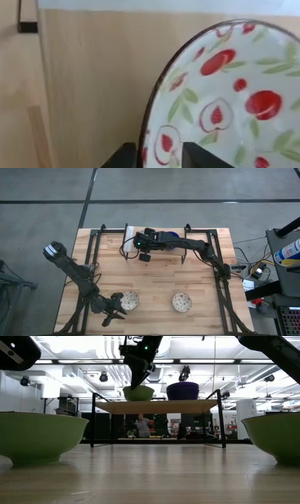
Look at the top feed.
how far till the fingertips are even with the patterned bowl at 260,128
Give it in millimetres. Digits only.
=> 49
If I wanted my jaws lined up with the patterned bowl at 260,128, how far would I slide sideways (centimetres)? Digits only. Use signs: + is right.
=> 5.4
